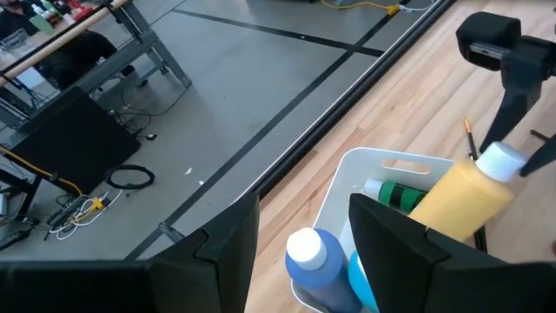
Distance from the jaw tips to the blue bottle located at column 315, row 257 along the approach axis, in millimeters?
73 mm
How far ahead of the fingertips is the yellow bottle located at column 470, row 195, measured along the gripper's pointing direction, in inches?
4 in
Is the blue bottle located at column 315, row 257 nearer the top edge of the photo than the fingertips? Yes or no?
no
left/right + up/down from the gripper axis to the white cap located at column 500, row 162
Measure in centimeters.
16 cm to the right, then 2 cm down
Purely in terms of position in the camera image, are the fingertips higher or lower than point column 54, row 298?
higher
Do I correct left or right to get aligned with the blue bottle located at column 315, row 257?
right
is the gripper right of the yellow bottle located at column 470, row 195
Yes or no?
no
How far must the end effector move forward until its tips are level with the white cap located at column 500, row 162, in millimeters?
109 mm
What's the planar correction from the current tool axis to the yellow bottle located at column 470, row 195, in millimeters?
147 mm to the right, then 51 mm down
